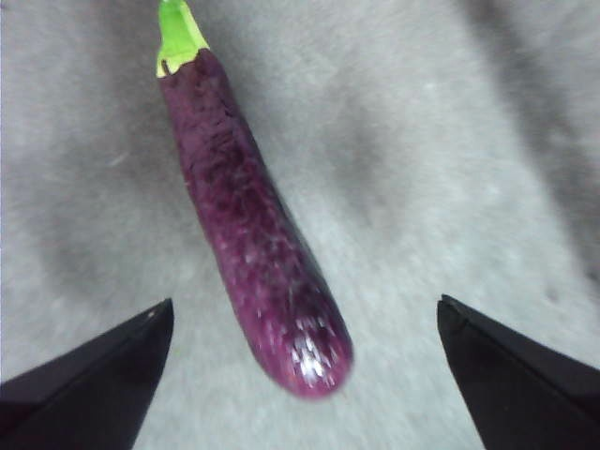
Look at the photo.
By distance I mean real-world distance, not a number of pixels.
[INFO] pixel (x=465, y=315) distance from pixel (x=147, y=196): 14.9 cm
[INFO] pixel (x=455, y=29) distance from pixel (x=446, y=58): 1.6 cm
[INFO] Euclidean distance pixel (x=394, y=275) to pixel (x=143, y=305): 12.0 cm
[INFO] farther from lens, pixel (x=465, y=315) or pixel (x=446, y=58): pixel (x=446, y=58)
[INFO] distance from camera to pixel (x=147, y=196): 19.9 cm
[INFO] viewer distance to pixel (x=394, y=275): 21.2 cm
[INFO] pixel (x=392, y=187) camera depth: 21.4 cm
